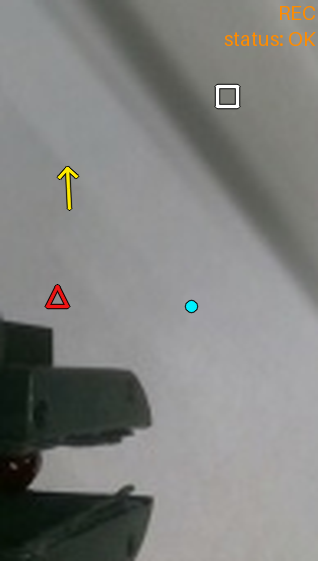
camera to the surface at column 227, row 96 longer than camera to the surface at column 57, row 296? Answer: Yes.
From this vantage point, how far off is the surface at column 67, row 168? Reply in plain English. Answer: 14.7 cm from the camera.
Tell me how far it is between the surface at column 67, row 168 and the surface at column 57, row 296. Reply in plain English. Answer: Just about 2.6 cm.
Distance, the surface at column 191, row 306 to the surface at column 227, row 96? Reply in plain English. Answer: It comes to 4.7 cm.
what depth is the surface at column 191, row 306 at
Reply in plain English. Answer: Roughly 15.9 cm from the viewpoint.
